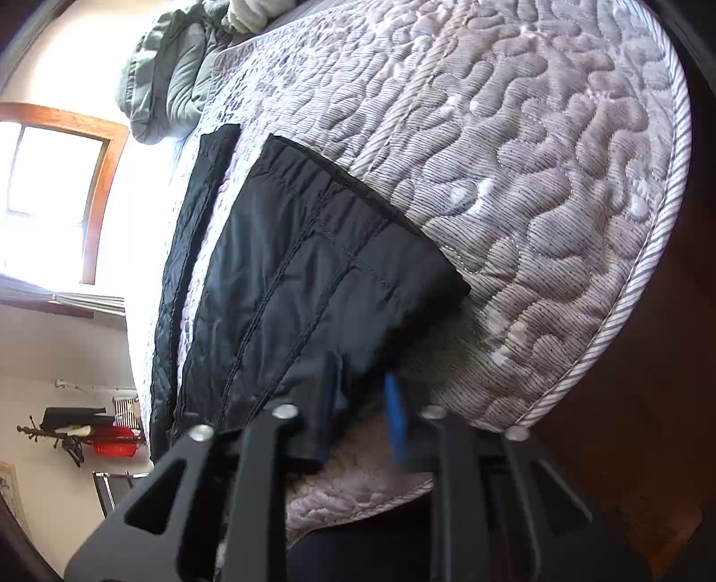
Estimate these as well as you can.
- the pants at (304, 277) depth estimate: 154 millimeters.
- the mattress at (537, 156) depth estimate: 100 millimeters.
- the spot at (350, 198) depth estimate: 135 millimeters.
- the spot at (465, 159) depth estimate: 123 millimeters.
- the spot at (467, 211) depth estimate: 122 millimeters.
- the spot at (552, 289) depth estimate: 98 millimeters.
